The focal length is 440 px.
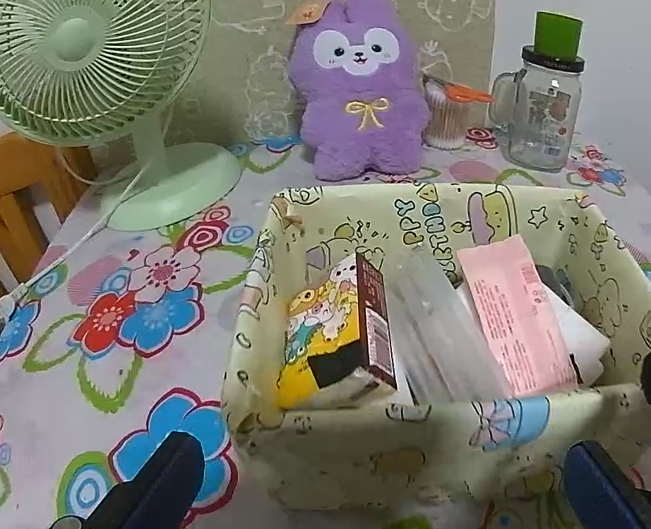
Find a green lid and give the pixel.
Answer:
(558, 37)

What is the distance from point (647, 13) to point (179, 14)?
0.619 metres

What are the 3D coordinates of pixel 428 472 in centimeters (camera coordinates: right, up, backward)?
(3.7, -7.7, -14.5)

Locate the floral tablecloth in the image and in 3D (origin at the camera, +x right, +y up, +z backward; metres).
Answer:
(108, 405), at (-0.152, -0.091, -0.260)

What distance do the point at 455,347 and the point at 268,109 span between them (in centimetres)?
44.6

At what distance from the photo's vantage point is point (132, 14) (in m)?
0.266

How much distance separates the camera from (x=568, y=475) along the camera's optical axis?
0.306 ft

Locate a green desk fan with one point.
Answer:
(87, 31)

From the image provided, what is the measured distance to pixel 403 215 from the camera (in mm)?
251

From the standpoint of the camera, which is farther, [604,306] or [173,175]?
[173,175]

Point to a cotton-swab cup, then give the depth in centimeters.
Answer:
(447,116), 47.6 centimeters

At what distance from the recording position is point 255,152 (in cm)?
53.4

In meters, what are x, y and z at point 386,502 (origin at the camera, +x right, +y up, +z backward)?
(0.026, -0.110, -0.179)

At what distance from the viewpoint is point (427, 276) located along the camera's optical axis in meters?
0.218

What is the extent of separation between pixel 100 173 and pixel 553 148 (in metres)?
0.596

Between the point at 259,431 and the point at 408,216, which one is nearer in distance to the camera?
the point at 259,431

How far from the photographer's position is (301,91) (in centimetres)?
44.9

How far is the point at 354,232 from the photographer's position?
10.19 inches

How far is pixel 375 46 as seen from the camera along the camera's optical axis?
0.419 meters

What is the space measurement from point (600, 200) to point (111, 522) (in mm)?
499

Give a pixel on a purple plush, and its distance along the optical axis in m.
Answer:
(359,94), 0.417 m

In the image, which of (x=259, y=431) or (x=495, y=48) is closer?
(x=259, y=431)

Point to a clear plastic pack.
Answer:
[440,328]
